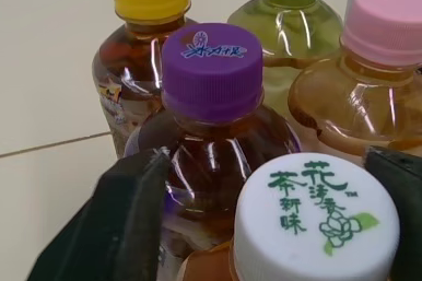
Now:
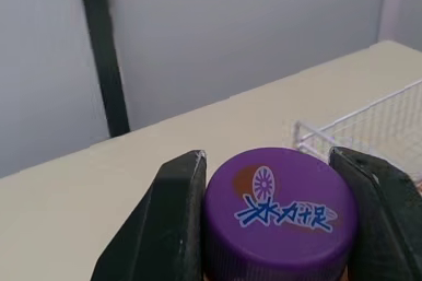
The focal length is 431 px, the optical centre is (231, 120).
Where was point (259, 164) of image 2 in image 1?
on the gripper
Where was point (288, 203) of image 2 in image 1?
on the gripper
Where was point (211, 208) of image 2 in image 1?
on the gripper
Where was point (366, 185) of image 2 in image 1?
on the gripper
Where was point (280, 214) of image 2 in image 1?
on the gripper
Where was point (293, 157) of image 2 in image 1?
on the gripper
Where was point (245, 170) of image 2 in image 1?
on the gripper
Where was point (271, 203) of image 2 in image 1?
on the gripper
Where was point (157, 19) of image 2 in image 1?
out of view
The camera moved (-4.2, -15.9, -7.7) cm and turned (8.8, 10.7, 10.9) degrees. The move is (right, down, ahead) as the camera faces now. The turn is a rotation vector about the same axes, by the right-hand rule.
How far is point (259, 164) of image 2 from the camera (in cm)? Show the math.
Same point in image 1: it moves with the camera, so can't triangulate
Depth by eye ≈ 8.9 cm
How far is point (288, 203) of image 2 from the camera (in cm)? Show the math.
Same point in image 1: it moves with the camera, so can't triangulate
Depth by eye ≈ 8.1 cm
